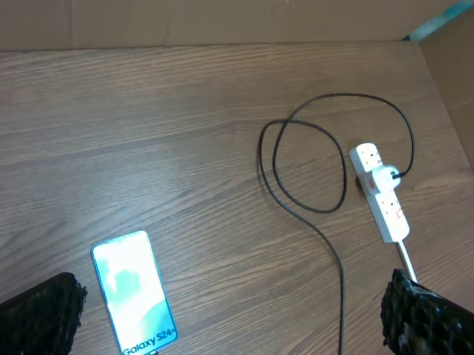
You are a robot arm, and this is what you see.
How far to go forward till I'm level with the phone @ column 142, row 321? Measure in millimetres. Tell me briefly. Answer: 230mm or so.
How far must the end effector travel sideways and vertically to aim directly at the phone @ column 142, row 321? Measure in millimetres. Tell me briefly. Answer: Translate 127mm left and 292mm down.
